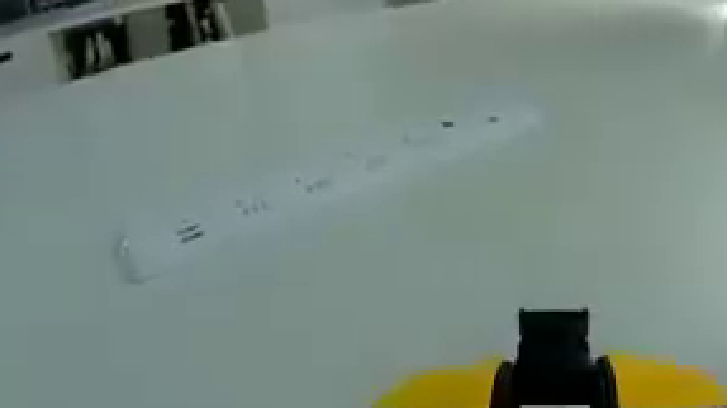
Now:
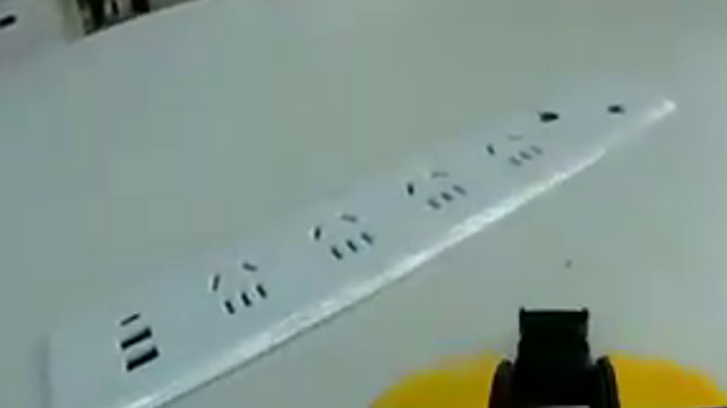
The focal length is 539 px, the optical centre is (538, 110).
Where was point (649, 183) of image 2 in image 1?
[502, 158]
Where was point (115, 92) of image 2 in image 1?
[144, 111]
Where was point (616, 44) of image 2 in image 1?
[514, 81]
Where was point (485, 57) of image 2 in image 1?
[417, 90]
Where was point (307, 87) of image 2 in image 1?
[292, 108]
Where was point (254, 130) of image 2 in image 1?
[256, 133]
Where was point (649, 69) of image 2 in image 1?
[531, 97]
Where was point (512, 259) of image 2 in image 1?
[409, 191]
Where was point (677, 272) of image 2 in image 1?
[502, 197]
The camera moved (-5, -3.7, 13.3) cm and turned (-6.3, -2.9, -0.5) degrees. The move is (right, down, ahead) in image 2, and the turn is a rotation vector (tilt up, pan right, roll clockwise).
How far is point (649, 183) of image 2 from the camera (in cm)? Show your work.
In image 1: (502, 158)
Lens distortion: small
Without the rotation = (502, 158) rotated by (6.3, 2.9, 0.5) degrees = (529, 98)
Parallax in x = 529 - 649 = -120 px
Pixels from centre = 529 - 538 = -9 px
Depth = (focal length · move right - pixels from centre · move ahead) / parallax = (539 · (-5) - (-9) · 13.3) / (-120) = (-2695 - (-119.7)) / (-120) = -2575.3 / (-120) = 21.5 cm
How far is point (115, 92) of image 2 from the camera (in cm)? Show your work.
In image 1: (144, 111)
Lens distortion: too large to triangulate
Depth by eye ≈ 31.0 cm
